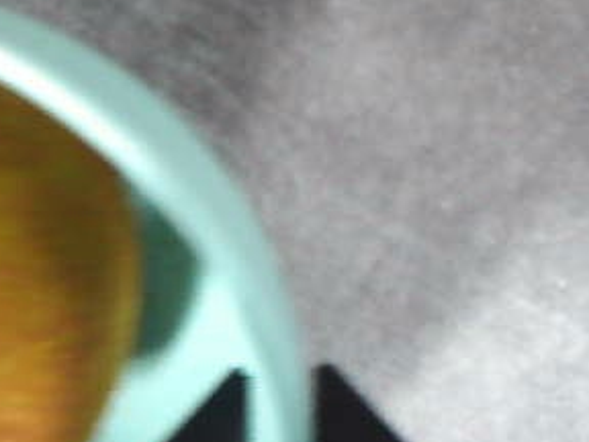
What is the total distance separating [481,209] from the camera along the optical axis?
150 mm

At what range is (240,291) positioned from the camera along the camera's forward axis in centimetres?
9.7

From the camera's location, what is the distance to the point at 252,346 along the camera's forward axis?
9.8 cm

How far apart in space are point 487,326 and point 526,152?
3.2 centimetres

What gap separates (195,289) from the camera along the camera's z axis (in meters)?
0.147

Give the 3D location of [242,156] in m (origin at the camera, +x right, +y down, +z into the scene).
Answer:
(-0.009, -0.011, 0.151)

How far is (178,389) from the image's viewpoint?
15.0 cm

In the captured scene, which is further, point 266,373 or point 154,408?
point 154,408

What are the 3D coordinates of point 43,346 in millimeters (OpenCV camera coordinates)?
(-30, 15, 112)

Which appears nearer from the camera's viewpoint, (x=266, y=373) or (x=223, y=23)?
(x=266, y=373)

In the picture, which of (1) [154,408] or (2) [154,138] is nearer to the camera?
(2) [154,138]

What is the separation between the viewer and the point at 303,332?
16.3cm

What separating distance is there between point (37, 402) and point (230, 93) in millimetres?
58

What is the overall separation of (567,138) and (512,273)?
0.080ft

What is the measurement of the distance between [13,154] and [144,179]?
0.102ft

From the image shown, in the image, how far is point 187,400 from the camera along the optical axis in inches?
5.87

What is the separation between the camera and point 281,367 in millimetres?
100

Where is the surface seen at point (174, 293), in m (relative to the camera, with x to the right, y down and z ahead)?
(-0.019, 0.012, 0.149)

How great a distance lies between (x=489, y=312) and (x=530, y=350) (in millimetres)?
10

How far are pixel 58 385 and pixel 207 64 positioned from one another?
5.7 centimetres

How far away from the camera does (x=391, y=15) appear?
0.455ft
